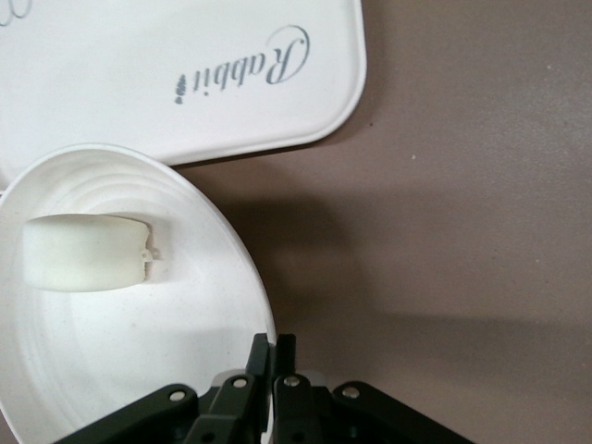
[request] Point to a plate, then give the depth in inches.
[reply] column 140, row 369, 8.4in
